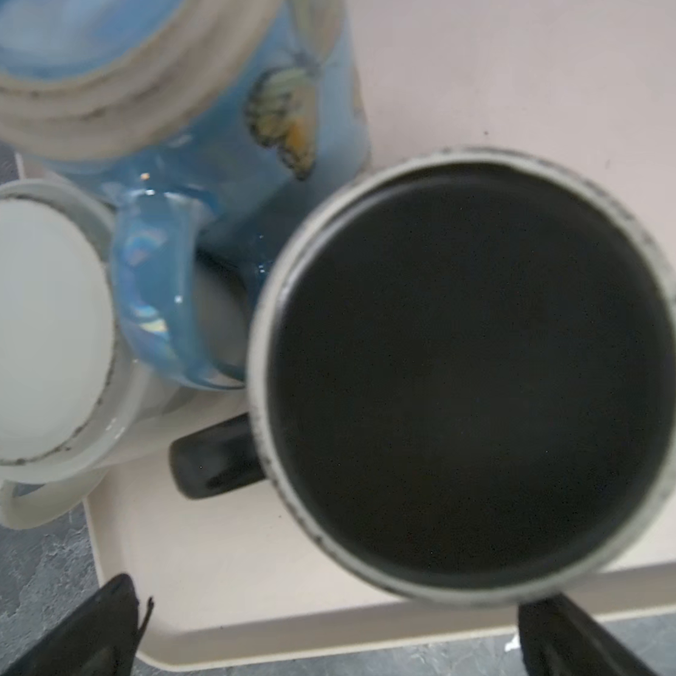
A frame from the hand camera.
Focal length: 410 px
Prompt: With the camera turned upside down around its lens axis, which side of the white mug seen at (x=15, y=329) would the black mug seen at (x=470, y=374) be on, left or right?
Response: Left.

Prompt: Scanning the photo from the right edge inward, does the white mug seen at (x=15, y=329) show up later than the black mug seen at (x=470, y=374)?
Response: Yes.

